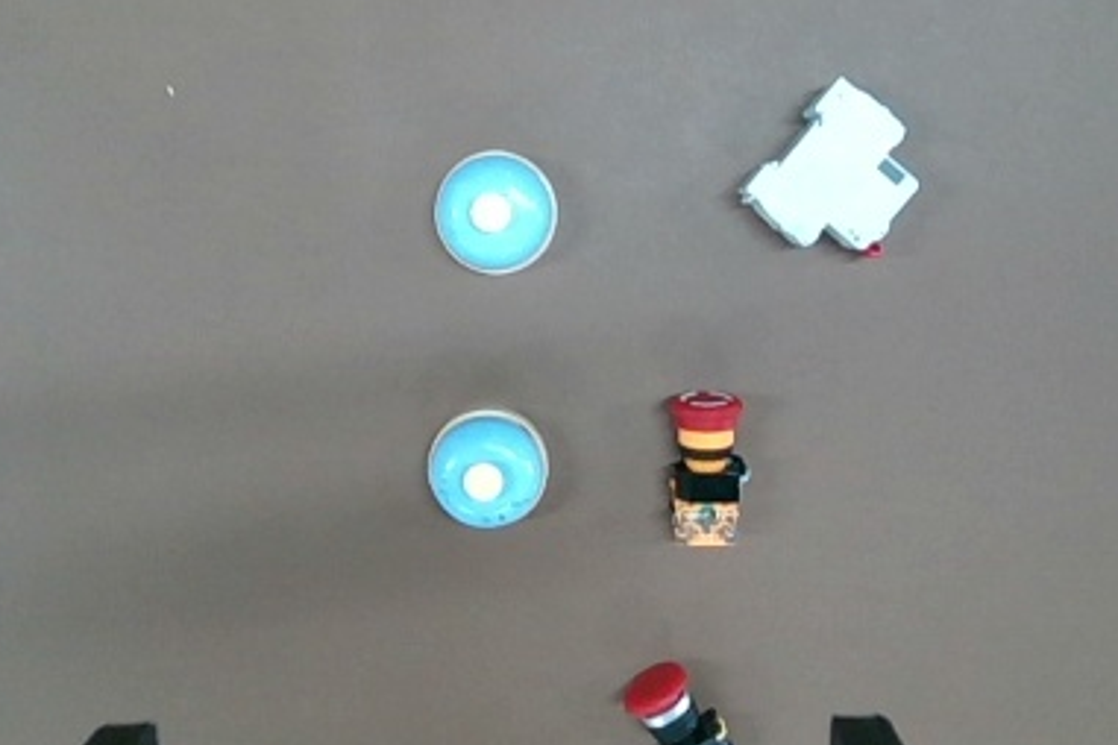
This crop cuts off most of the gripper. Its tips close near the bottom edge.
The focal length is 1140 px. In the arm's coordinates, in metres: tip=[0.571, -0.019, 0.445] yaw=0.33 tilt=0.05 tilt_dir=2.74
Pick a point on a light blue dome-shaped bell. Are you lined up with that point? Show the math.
Light blue dome-shaped bell: at (494, 206)
Going straight down, the gripper lands at: (572, 368)
Error right in the image ≈ -0.037 m
Error up in the image ≈ 0.086 m
Image right, in the arm's axes = (cos(yaw), sin(yaw)) = (cos(0.33), sin(0.33)) = (0.946, 0.324)
Image up, in the arm's axes = (-sin(yaw), cos(yaw)) = (-0.324, 0.946)
Move = error right · image right + error up · image up = -0.037 · (0.946, 0.324) + 0.086 · (-0.324, 0.946) = (-0.063, 0.069) m
Target = tip + move = (0.571, -0.019) + (-0.063, 0.069) = (0.508, 0.050) m
Length of the move = √((-0.063)² + 0.069²) = 0.093 m
Lined up (within 0.02 m)? 0.093 ≥ 0.02, so no
